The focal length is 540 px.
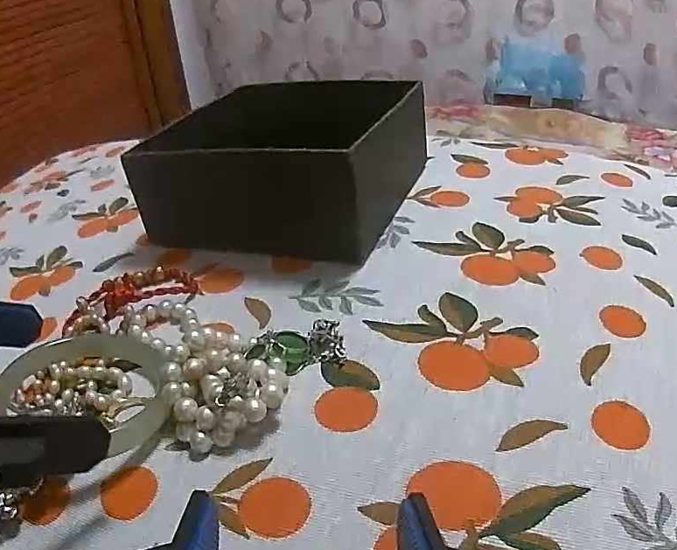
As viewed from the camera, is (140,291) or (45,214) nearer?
(140,291)

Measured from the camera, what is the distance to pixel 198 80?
234.4cm

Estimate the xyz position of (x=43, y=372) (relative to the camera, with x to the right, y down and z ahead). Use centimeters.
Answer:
(-12.9, 3.8, 20.8)

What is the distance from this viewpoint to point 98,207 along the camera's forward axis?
36.2 centimetres

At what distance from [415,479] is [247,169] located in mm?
154

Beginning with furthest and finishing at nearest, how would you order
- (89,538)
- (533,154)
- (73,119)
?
1. (73,119)
2. (533,154)
3. (89,538)

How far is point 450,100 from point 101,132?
4.574 feet

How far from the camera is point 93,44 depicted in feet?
3.784

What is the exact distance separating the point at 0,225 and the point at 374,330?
1.118 ft

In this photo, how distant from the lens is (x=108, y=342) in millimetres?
210

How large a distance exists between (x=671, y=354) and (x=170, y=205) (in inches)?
9.57

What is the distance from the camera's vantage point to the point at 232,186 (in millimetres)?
249

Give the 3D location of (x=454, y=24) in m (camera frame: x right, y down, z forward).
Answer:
(0.455, -1.002, 1.930)

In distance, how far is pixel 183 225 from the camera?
0.903 feet

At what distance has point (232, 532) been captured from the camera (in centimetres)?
14.0

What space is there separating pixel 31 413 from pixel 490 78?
7.009 ft

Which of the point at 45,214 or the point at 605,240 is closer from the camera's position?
the point at 605,240

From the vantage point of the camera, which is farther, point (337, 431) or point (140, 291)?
point (140, 291)

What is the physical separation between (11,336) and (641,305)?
10.36 inches

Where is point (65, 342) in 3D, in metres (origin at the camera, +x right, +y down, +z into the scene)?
(-0.117, 0.025, 0.210)

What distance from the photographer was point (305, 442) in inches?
6.53

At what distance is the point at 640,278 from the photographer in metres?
0.223

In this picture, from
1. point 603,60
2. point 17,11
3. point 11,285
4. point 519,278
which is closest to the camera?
point 519,278
